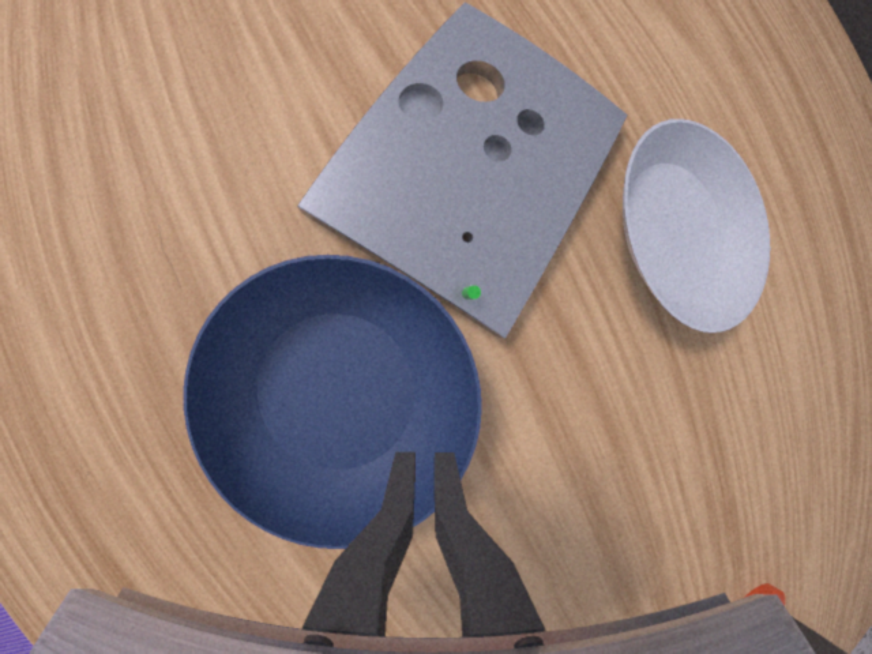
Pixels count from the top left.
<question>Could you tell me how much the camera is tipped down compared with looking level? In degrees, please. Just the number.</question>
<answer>80</answer>
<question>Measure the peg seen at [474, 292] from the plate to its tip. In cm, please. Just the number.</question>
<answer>1.0</answer>
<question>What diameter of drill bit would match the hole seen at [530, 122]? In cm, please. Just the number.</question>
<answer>1.5</answer>
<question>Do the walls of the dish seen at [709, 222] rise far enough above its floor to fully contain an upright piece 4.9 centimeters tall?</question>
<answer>No</answer>
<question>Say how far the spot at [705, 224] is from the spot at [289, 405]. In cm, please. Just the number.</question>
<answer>26.7</answer>
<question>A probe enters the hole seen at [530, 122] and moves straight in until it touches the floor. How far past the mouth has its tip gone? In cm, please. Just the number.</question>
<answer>1.2</answer>
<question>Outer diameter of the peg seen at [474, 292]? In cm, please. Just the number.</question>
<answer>0.6</answer>
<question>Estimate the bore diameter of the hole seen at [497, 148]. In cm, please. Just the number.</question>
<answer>1.5</answer>
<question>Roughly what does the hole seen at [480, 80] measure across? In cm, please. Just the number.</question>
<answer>2.6</answer>
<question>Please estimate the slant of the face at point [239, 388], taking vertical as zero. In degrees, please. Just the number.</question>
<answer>49</answer>
